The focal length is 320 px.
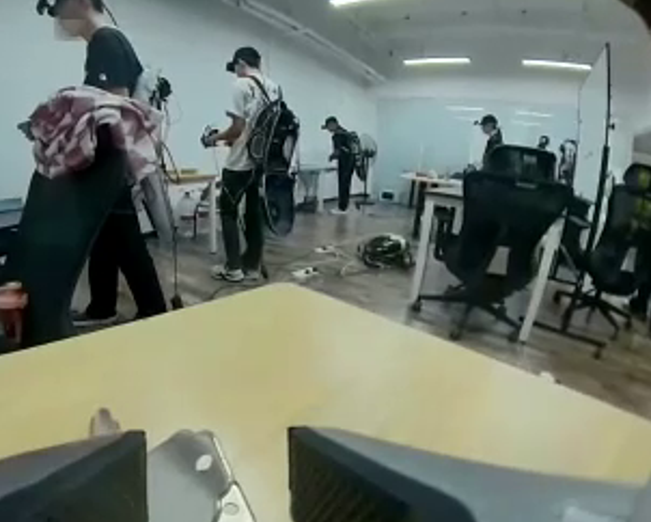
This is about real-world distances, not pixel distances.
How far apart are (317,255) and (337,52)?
3230mm

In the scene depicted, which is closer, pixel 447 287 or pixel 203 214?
pixel 447 287

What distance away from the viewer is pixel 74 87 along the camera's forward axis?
0.555 metres

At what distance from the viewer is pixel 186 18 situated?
255.5 cm

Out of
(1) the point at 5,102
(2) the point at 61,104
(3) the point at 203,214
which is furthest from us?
(3) the point at 203,214

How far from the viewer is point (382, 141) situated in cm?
592.5

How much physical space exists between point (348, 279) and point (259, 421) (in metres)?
2.276

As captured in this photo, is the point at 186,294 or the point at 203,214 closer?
the point at 186,294

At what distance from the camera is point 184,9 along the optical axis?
250.6 centimetres

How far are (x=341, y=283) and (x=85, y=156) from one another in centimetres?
201.0

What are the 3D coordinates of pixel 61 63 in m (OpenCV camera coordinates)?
(-1.877, -1.586, 1.688)

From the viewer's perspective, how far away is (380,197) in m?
6.181

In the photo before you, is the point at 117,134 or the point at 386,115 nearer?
the point at 117,134

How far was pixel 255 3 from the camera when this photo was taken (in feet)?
9.126

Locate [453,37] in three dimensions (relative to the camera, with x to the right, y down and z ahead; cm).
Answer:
(226.6, -346.8, 483.2)

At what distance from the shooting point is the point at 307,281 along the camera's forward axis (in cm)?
236.6

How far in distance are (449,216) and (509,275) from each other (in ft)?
1.775

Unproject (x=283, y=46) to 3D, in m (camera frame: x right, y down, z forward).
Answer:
(-0.379, -2.792, 3.829)

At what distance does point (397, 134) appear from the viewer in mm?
5810

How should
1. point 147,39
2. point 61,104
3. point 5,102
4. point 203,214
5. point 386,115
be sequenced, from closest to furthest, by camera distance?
point 61,104
point 5,102
point 147,39
point 203,214
point 386,115

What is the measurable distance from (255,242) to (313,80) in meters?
3.444

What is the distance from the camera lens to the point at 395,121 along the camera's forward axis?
18.955 feet

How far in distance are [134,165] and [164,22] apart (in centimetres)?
279.4
